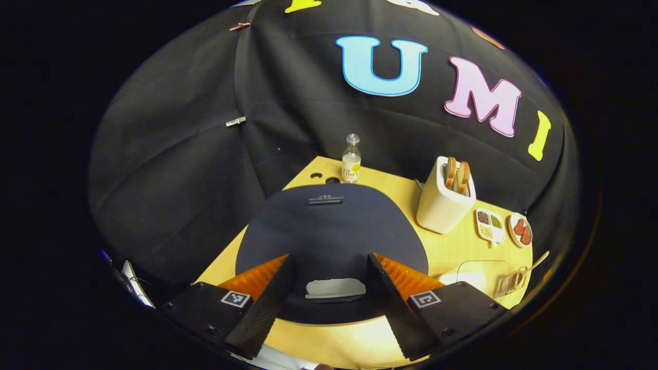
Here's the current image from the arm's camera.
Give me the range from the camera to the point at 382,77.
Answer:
415 mm
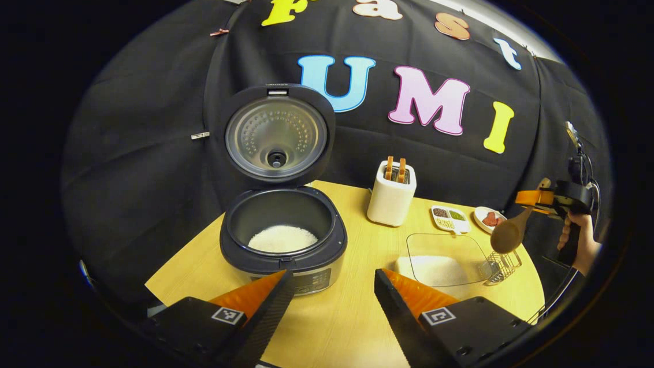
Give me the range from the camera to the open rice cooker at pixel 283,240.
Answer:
397 mm
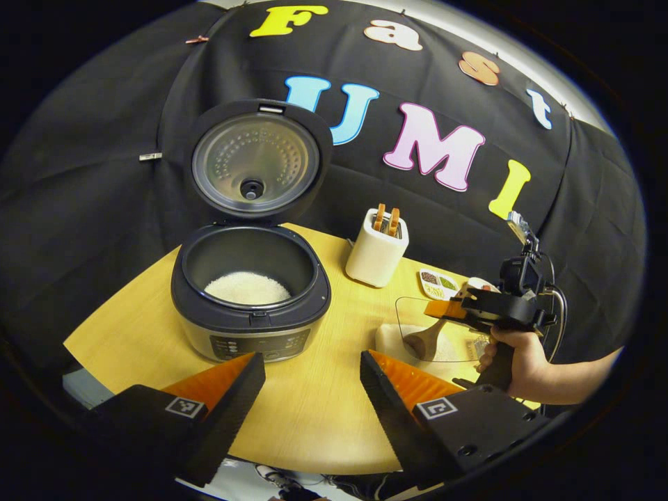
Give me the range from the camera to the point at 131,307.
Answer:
292 mm
